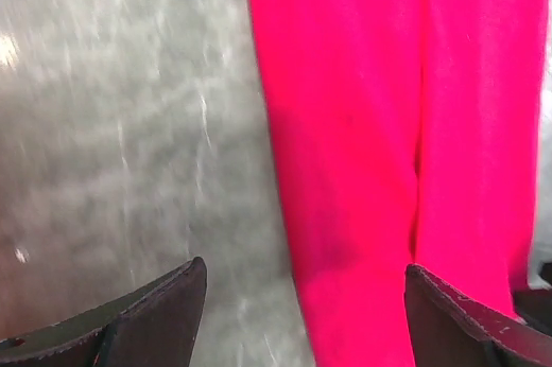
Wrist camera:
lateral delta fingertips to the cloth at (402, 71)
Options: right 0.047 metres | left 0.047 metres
right 0.047 metres
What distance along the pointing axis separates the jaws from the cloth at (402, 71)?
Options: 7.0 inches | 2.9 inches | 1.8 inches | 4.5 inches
4.5 inches
